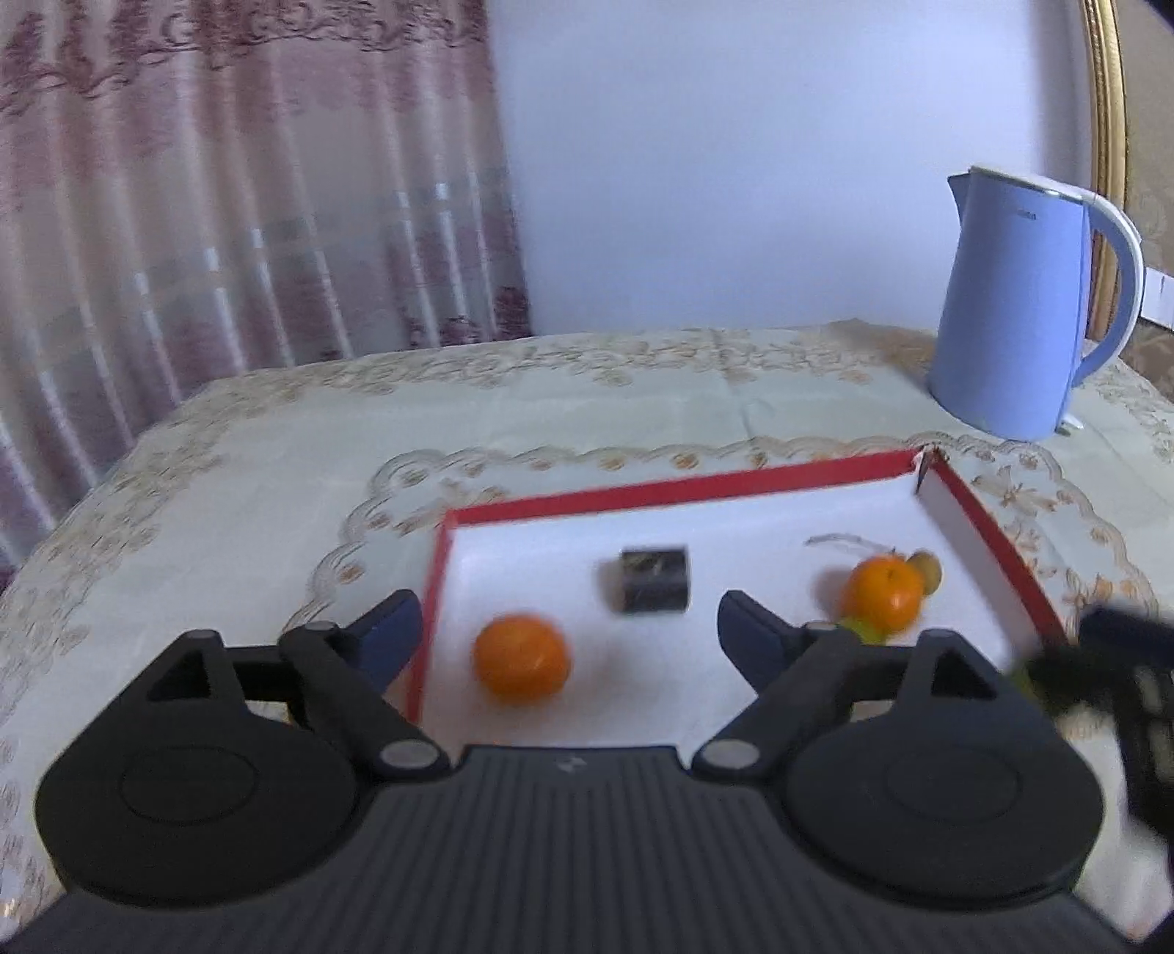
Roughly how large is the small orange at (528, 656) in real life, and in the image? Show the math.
Real size: about 4.3 cm
Opposite edges: (473, 668), (568, 649)
Apparent size = sqrt((568 - 473)^2 + (668 - 649)^2) = 97 px
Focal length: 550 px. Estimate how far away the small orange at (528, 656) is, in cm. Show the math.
Depth = focal length * real size / apparent size = 550 * 4.3 / 97 = 24.4 cm
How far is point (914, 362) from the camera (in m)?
0.489
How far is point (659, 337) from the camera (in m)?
0.577
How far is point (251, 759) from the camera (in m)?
0.051
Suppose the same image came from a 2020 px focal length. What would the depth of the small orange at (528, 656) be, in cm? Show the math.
Depth = focal length * real size / apparent size = 2020 * 4.3 / 97 = 89.5 cm
